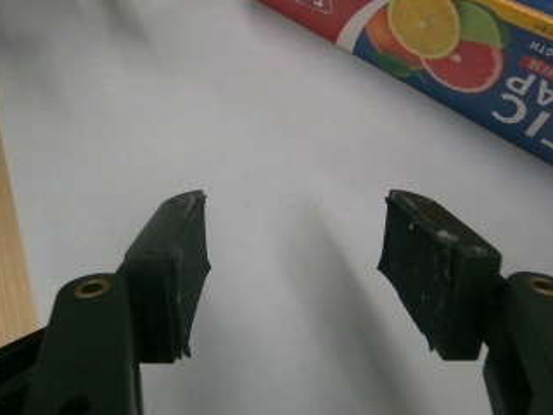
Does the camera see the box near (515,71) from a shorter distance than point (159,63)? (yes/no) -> Yes.
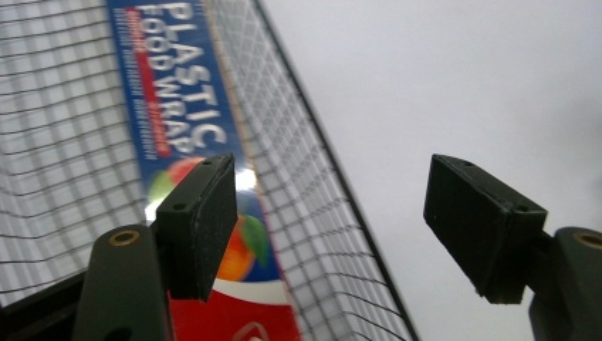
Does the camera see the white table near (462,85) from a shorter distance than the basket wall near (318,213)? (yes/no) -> No.
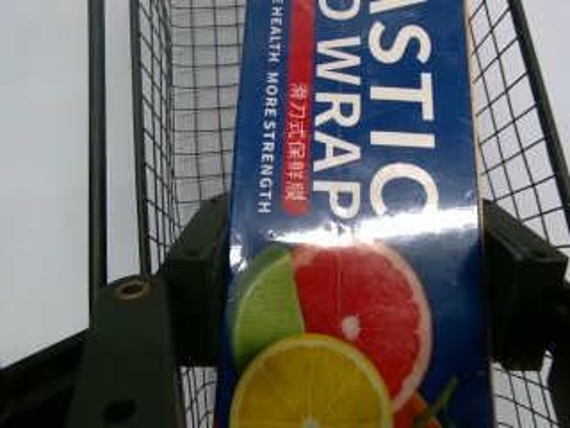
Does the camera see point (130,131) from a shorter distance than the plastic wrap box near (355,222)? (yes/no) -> No.
